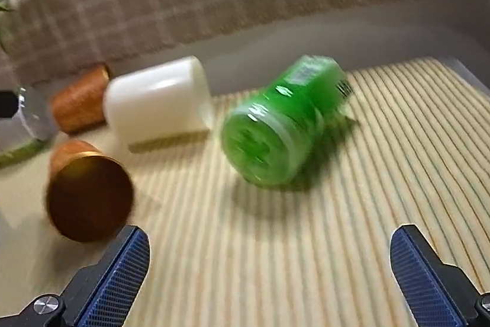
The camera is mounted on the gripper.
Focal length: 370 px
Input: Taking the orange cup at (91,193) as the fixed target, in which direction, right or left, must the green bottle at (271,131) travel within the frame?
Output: left
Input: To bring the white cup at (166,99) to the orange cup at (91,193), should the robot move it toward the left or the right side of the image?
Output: left
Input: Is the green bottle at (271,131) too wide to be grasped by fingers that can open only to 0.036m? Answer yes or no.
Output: yes
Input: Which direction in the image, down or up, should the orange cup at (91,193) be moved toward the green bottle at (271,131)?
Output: up
